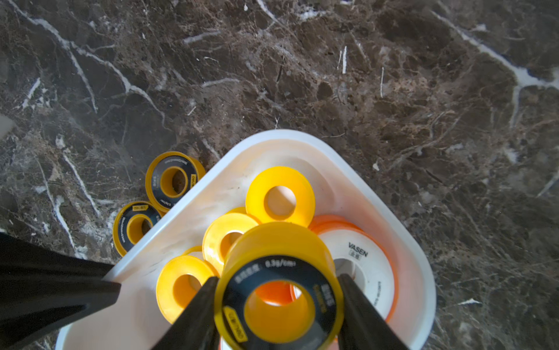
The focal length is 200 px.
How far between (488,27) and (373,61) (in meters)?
0.107

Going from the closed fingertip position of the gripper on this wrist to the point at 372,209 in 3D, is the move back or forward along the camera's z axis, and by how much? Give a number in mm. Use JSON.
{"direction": "forward", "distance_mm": 46}

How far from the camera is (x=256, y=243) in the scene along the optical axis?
0.080 metres

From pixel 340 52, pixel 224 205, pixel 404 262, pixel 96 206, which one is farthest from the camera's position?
pixel 96 206

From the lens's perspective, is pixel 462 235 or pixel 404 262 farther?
pixel 462 235

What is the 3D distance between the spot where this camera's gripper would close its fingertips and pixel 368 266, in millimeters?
74

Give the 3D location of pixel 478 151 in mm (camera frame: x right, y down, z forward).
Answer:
(183, -19, 179)

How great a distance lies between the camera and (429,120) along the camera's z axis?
0.185 metres

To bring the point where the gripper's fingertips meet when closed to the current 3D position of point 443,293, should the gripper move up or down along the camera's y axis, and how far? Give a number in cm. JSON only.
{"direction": "down", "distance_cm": 5.0}

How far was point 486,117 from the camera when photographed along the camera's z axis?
0.180 metres

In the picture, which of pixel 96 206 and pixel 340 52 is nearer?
pixel 340 52

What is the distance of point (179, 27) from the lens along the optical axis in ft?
0.716

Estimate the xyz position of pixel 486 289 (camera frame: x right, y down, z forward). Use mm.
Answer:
(184, 95, 172)

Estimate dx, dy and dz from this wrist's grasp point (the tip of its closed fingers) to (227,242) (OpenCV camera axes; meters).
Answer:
(-0.043, 0.003, 0.070)

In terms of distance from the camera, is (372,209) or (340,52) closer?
(372,209)

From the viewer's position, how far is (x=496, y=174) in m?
0.176

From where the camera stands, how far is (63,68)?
0.233m

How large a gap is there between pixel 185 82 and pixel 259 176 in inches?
5.65

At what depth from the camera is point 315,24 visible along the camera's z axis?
202 mm

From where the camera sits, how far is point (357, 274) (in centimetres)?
13.7

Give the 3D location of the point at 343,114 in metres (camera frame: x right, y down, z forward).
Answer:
(0.064, -0.054, 0.194)

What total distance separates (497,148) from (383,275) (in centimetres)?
16.0

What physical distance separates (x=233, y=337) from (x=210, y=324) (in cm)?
1.4

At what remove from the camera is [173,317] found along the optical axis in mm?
164

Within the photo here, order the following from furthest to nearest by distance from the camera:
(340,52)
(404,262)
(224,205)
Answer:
(340,52), (224,205), (404,262)

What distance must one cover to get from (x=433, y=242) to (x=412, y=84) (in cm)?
14.0

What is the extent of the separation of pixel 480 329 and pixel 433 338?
40 millimetres
